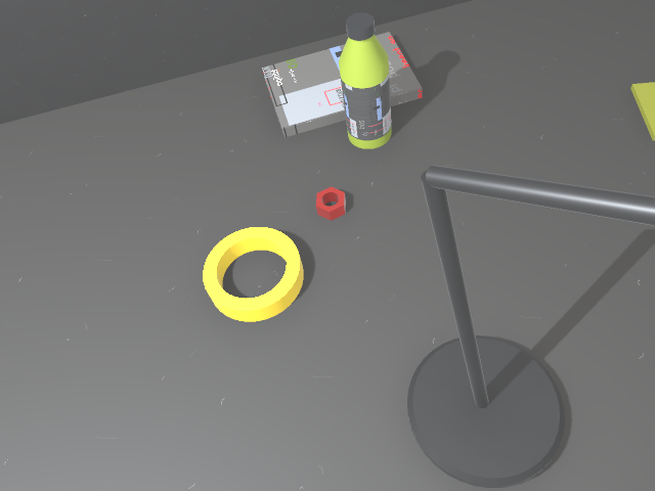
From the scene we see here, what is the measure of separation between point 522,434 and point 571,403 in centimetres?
6.2

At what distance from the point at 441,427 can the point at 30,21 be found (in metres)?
0.737

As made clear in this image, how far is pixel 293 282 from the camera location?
59.6cm

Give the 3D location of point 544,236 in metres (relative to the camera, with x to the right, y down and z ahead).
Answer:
(0.233, -0.009, 0.617)

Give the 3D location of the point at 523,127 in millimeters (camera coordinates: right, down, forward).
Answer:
(241, -146, 709)

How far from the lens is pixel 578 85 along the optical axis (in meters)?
0.738

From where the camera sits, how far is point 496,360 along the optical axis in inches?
20.80

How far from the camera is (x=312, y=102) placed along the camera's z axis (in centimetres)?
75.7

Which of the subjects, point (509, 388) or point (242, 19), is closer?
point (509, 388)

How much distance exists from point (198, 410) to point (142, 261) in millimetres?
200

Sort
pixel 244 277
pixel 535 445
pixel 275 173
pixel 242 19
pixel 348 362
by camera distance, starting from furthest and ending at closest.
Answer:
1. pixel 242 19
2. pixel 275 173
3. pixel 244 277
4. pixel 348 362
5. pixel 535 445

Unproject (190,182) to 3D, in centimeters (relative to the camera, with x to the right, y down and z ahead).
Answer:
(-17.2, -7.9, 72.6)

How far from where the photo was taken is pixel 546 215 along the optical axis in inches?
24.91

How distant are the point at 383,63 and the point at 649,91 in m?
0.343

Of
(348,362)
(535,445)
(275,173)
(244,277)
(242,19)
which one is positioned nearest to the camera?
(535,445)

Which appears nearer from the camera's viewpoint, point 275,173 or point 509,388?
point 509,388

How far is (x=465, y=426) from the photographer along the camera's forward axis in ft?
1.637

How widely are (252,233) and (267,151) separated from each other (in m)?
0.148

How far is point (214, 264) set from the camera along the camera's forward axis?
0.621 meters

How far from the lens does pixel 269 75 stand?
0.800 m

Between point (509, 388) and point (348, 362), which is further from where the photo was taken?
point (348, 362)

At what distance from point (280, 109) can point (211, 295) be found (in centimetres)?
28.5

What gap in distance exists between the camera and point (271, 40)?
893 millimetres
